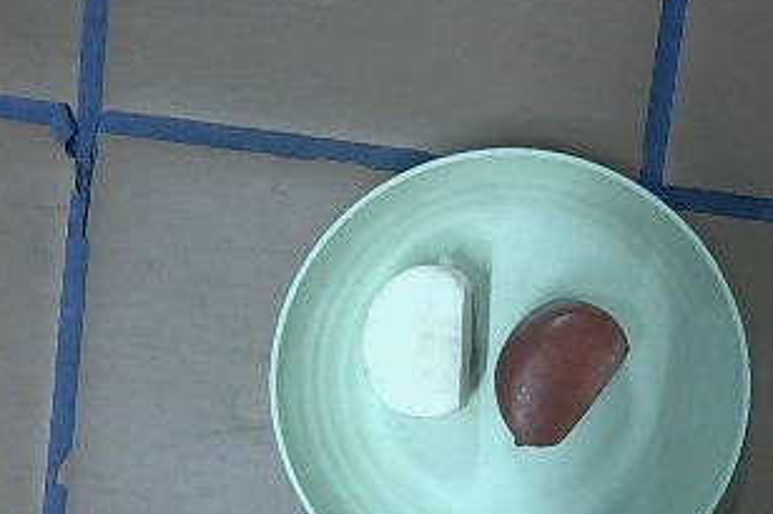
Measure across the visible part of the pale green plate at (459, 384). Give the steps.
True size ≈ 19.9 cm
Opposite edges: (272, 384), (749, 384)
Size in pixels = 749 - 272 = 477 px
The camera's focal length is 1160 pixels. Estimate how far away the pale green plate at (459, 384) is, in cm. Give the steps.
Distance from the camera = focal length × true size / size in pixels = 1160 × 19.9 / 477 = 48.4 cm
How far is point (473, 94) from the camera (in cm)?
49.6
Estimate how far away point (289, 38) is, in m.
0.492
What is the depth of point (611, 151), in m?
0.500
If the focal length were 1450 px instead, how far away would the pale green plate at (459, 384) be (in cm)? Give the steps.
Distance from the camera = focal length × true size / size in pixels = 1450 × 19.9 / 477 = 60.5 cm
